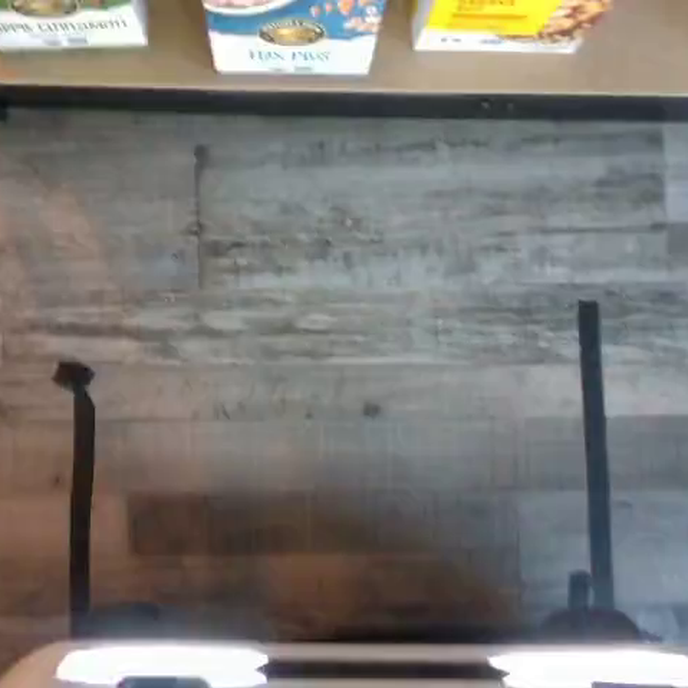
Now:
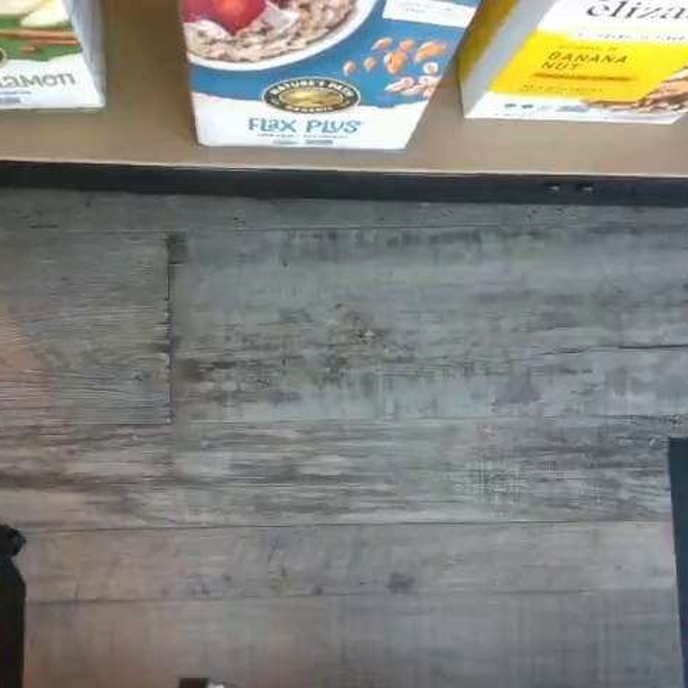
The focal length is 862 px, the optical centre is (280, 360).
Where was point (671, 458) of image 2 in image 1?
[580, 316]
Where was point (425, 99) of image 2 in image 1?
[373, 34]
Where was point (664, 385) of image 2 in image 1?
[576, 260]
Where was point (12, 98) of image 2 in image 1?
[81, 39]
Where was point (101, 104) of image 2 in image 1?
[145, 43]
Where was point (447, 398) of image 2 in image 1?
[408, 271]
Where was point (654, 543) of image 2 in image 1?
[565, 381]
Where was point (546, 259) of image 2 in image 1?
[487, 163]
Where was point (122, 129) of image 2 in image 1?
[161, 63]
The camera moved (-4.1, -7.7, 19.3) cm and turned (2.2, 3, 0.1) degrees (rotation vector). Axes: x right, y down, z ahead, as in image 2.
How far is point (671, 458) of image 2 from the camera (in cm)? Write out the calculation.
Same point in image 1: (580, 316)
Lens distortion: small
Without the rotation = (580, 316) rotated by (-2.2, -3, -0.1) degrees = (530, 349)
Shift in x = 530 - 671 = -141 px
Pixels from centre = 530 - 280 = 250 px
Depth = (focal length × move right - pixels from centre × move ahead) / shift = (862 × (-4.1) - 250 × 19.3) / (-141) = (-3534.2 - 4825) / (-141) = -8359.2 / (-141) = 59.3 cm
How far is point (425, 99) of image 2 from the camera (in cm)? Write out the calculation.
Same point in image 1: (373, 34)
Lens distortion: small
Without the rotation = (373, 34) rotated by (-2.2, -3, -0.1) degrees = (326, 72)
Shift in x = 326 - 425 = -99 px
Pixels from centre = 326 - 280 = 46 px
Depth = (focal length × move right - pixels from centre × move ahead) / shift = (862 × (-4.1) - 46 × 19.3) / (-99) = (-3534.2 - 887.8) / (-99) = -4422 / (-99) = 44.7 cm
